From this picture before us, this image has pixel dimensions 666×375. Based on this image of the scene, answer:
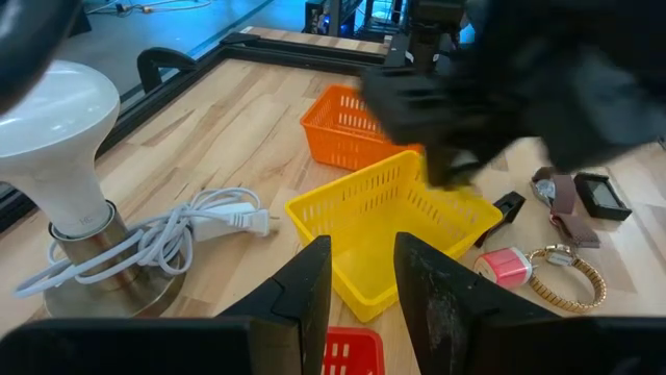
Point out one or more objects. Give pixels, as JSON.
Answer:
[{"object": "coiled cable", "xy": [208, 225]}]

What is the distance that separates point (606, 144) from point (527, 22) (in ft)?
0.226

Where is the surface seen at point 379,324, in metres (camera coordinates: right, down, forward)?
(0.035, 0.106, 0.266)

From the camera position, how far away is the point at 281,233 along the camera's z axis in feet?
1.081

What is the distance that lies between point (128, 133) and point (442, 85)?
0.421 meters

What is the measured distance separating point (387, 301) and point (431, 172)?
10.3cm

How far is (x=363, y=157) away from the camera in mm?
381

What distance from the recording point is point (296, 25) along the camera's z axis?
3.159m

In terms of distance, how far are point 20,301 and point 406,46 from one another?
662mm

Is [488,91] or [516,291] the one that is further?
[516,291]

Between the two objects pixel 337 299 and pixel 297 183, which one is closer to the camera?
pixel 337 299

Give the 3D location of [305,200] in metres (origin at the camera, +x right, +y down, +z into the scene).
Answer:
(-0.025, 0.008, 0.287)

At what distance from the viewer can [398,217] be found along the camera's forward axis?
1.151ft

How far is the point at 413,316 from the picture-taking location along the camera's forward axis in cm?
8.8

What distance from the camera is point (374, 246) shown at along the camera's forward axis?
32.1 centimetres

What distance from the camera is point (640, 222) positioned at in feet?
1.198

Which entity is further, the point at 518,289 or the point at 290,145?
the point at 290,145

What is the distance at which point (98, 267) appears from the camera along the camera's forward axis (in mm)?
236
